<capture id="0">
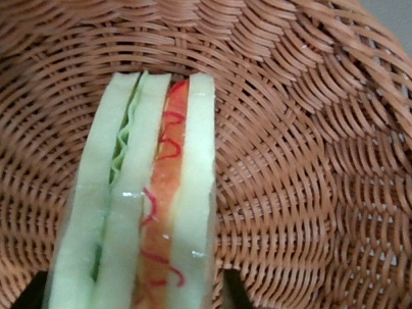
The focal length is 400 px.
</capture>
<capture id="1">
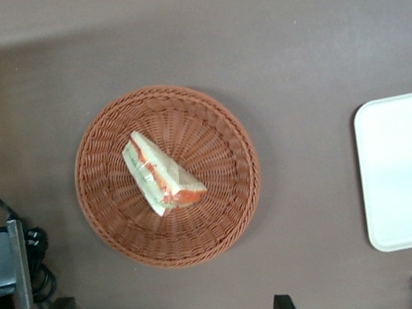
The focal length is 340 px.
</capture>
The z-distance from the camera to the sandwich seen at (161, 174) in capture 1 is 0.49 meters.
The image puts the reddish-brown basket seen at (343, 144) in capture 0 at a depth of 0.19 meters.
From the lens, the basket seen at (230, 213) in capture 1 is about 0.57 meters away.
